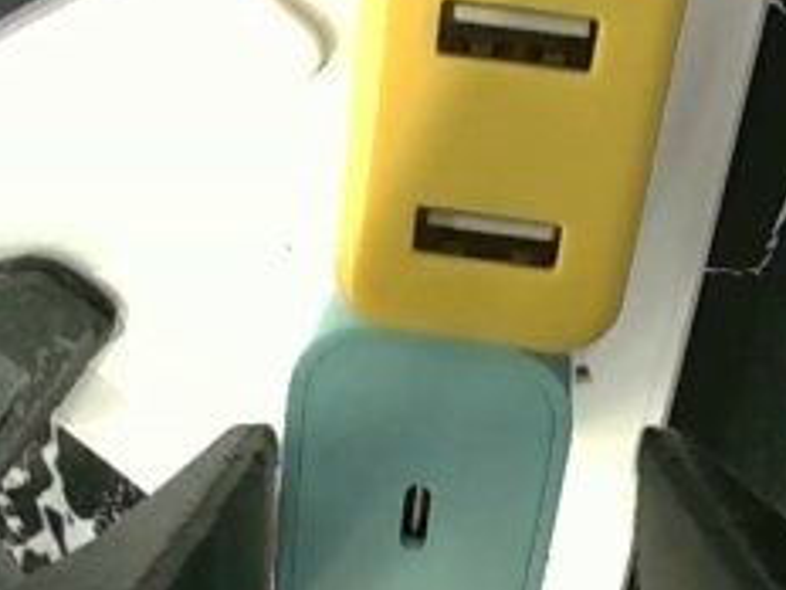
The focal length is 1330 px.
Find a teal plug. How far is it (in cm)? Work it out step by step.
Pixel: (428, 442)
Edge pixels: (282, 472), (550, 528)
Span in the image = sqrt((550 - 282)^2 + (528 - 472)^2) = 274 px
Actual span ≈ 2.7 cm
Distance = focal length * actual span / span in the image = 1330 * 2.7 / 274 = 13.1 cm
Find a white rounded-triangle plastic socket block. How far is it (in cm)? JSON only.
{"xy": [140, 130], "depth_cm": 16.2}
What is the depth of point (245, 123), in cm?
15.9
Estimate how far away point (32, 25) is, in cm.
15.9
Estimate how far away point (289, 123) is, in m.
0.158
